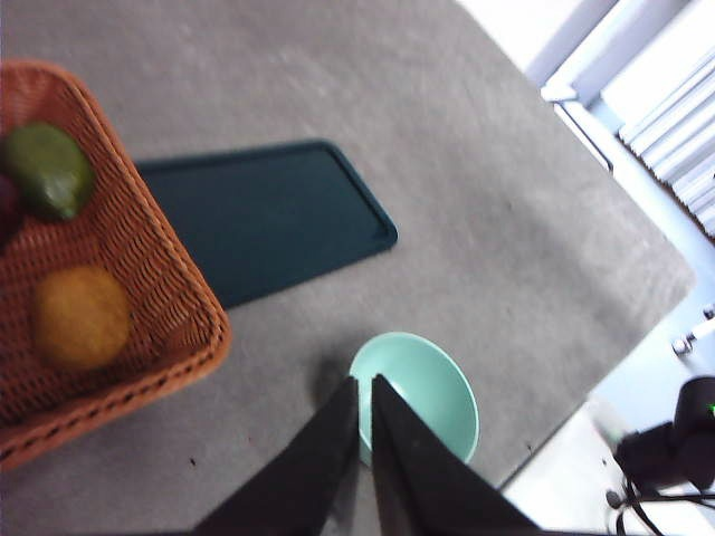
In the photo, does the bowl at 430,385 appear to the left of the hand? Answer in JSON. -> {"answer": false}
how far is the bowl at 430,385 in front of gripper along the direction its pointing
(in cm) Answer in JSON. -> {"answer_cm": 28.0}
